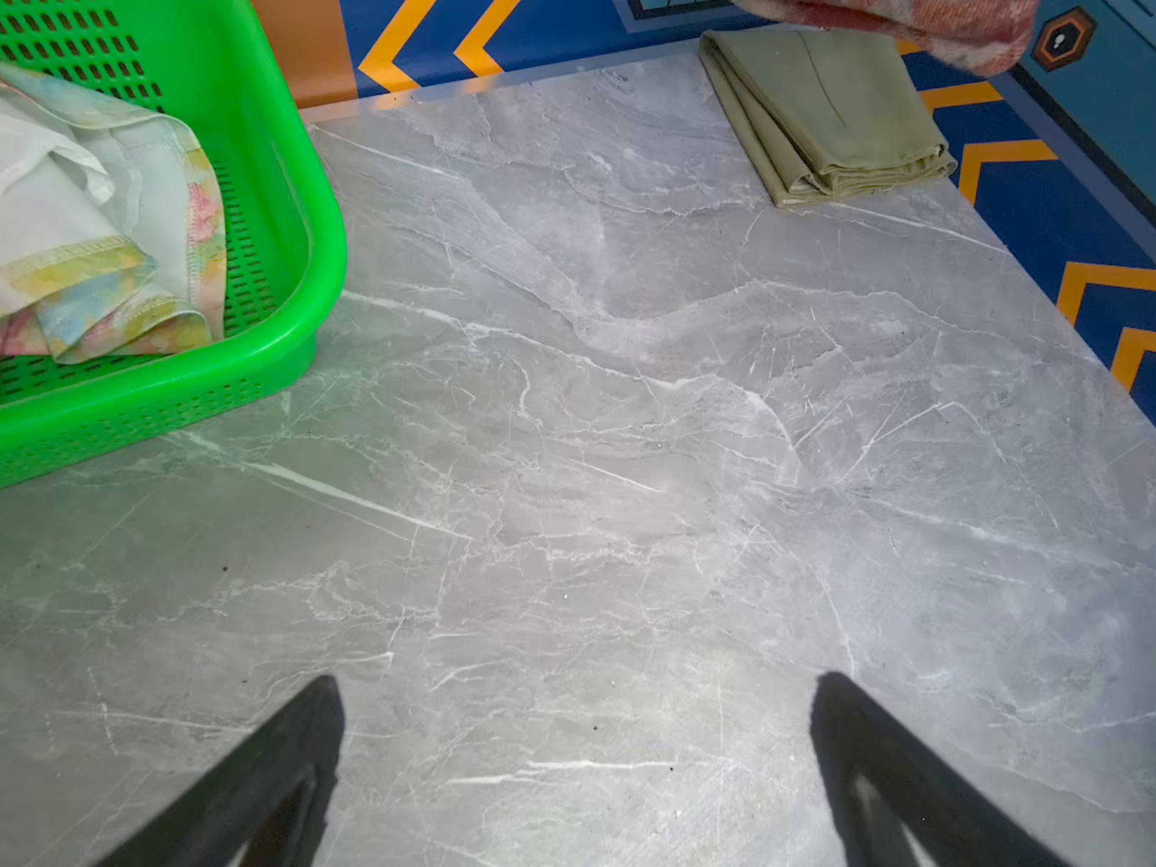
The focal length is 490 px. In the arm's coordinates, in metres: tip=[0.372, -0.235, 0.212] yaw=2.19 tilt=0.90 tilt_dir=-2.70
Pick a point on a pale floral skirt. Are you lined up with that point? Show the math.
Pale floral skirt: at (55, 225)
Spot straight below the gripper: (502, 674)
Error right in the image: about -0.243 m
Error up in the image: about 0.200 m
Image right, in the arm's axes = (cos(yaw), sin(yaw)) = (cos(2.19), sin(2.19)) = (-0.580, 0.814)
Image up, in the arm's axes = (-sin(yaw), cos(yaw)) = (-0.814, -0.580)
Move = error right * image right + error up * image up = -0.243 * (-0.580, 0.814) + 0.200 * (-0.814, -0.580) = (-0.022, -0.314) m
Target = tip + move = (0.372, -0.235) + (-0.022, -0.314) = (0.350, -0.549) m
Length of the move = sqrt((-0.022)^2 + (-0.314)^2) = 0.315 m
Lined up (within 0.02 m)? 0.315 >= 0.02, so no
